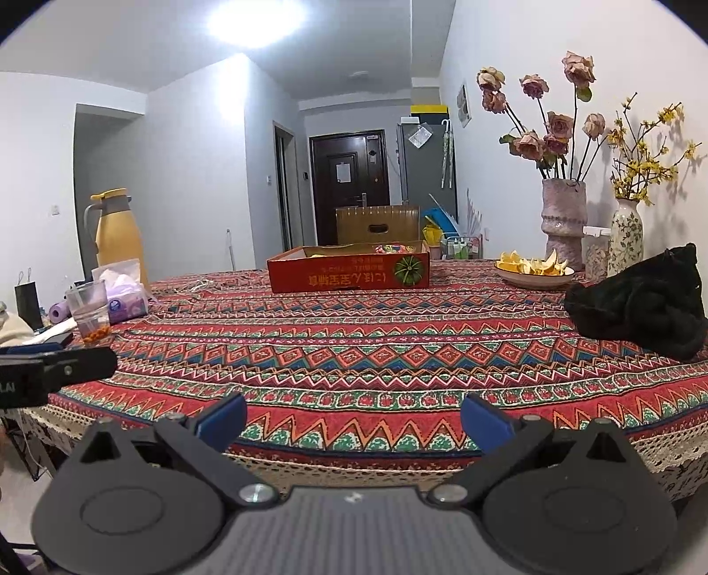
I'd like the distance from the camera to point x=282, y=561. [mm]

38

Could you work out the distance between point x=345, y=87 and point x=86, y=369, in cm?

478.7

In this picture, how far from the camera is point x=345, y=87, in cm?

369.1

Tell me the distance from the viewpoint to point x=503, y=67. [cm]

110.2

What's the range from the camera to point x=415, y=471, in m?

0.196

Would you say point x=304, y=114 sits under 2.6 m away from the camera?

no

